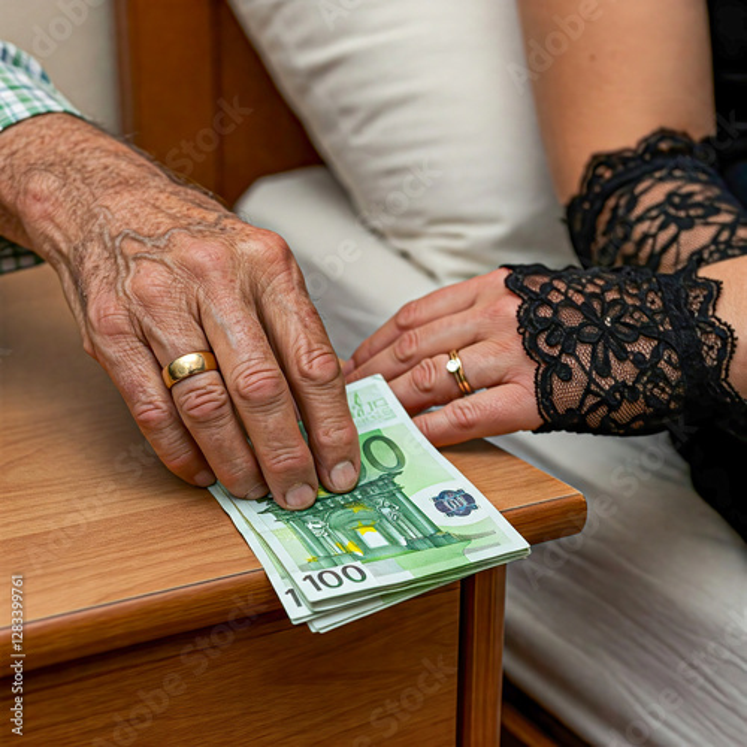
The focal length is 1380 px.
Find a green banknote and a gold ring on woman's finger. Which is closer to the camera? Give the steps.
Green banknote: at (377, 523), depth: about 50.9 cm
Gold ring on woman's finger: at (459, 372), depth: about 57.1 cm
Comparison: 50.9 < 57.1
Closer: green banknote
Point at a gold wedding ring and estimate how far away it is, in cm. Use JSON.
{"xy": [188, 366], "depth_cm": 49.7}
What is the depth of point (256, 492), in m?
0.515
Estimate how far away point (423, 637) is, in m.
0.518
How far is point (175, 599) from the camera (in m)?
0.457
